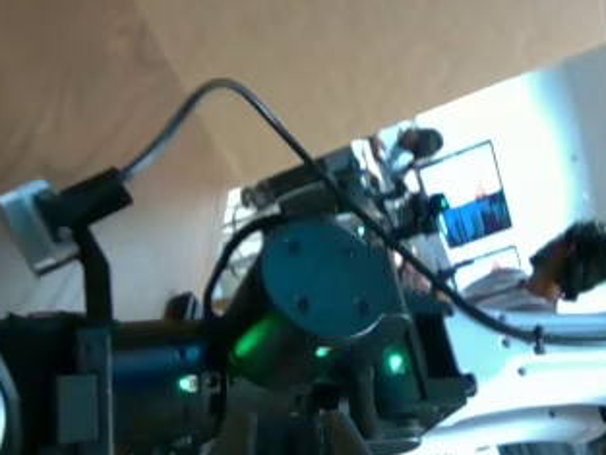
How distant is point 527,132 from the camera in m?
3.743

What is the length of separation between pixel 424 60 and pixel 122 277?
1.822 feet

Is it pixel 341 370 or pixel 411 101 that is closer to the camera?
pixel 341 370

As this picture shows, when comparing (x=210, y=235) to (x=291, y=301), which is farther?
(x=210, y=235)

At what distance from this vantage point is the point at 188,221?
2.505 feet

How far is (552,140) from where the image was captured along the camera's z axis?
3774 millimetres

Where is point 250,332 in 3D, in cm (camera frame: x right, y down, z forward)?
(-2.1, 4.2, 25.4)

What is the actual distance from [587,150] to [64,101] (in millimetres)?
3808

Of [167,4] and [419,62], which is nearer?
[167,4]

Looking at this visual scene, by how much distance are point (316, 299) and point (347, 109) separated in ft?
2.418

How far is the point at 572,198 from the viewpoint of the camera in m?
3.978

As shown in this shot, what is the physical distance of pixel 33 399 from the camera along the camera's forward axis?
249mm

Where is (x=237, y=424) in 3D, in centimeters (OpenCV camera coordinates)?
(-0.9, 2.6, 8.3)

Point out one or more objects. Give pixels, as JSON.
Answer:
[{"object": "person", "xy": [570, 266]}]

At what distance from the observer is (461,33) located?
2.899 feet

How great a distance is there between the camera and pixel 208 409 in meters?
0.283

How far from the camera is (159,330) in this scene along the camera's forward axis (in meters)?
0.289

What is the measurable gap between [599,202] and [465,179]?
52.77 inches
